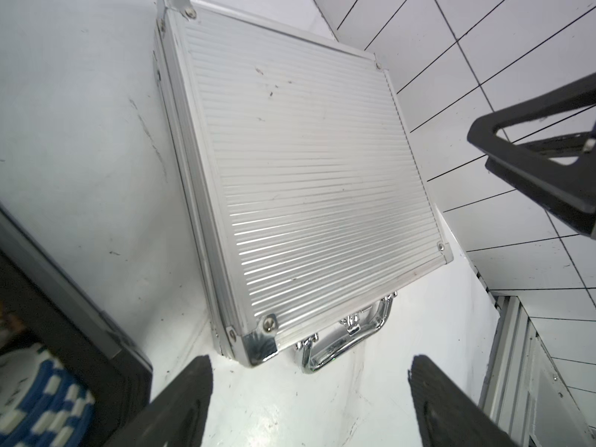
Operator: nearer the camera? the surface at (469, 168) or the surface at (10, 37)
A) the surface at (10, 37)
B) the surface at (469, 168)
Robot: A
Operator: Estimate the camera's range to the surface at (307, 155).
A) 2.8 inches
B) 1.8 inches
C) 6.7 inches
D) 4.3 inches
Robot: C
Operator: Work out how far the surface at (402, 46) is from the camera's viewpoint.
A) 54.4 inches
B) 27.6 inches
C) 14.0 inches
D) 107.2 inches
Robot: C
